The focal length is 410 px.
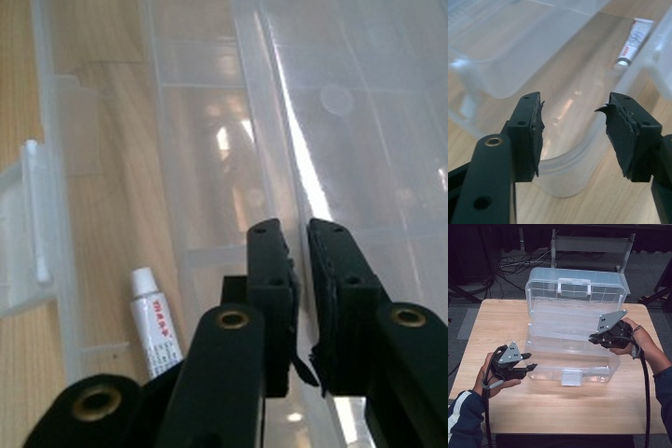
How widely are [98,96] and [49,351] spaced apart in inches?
7.03

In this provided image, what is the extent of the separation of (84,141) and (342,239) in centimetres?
24.1

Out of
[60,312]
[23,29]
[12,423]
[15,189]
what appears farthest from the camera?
[23,29]

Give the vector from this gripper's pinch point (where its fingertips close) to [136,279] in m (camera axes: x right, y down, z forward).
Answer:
(-0.071, 0.027, 0.140)

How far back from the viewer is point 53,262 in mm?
169

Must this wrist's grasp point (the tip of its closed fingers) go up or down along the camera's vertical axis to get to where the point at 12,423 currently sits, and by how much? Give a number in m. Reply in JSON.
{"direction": "down", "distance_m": 0.101}

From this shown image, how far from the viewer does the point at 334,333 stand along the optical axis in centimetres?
7.8

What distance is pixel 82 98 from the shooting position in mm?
302

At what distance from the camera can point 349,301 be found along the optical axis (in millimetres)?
76

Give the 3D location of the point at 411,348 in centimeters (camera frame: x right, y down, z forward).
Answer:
(2.9, 1.9, 6.1)

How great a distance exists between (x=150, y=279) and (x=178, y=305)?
29 mm

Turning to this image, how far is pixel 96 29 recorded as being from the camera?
325 mm

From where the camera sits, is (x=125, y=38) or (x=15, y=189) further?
(x=125, y=38)

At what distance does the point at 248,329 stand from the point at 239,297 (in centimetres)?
2.1

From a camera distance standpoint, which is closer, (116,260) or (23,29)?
(116,260)

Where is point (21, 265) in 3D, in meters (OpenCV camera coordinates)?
(-0.090, 0.019, 0.191)

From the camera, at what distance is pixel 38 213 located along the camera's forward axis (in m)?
0.172

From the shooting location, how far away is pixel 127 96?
12.22 inches

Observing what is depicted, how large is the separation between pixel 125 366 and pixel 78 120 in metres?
0.171

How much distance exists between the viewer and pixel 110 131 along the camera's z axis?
29.8 centimetres

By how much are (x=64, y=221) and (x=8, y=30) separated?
0.685ft

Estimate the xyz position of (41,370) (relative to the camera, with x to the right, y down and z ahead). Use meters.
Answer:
(-0.103, 0.084, 0.240)

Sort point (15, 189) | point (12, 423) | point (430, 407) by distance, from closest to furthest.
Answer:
point (430, 407) < point (15, 189) < point (12, 423)

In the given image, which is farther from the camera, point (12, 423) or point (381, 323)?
point (12, 423)

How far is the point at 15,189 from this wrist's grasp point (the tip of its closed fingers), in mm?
153

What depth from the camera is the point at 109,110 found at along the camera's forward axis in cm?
30.3

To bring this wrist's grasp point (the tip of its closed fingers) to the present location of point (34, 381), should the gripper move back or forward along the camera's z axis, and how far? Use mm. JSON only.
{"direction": "forward", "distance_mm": 126}
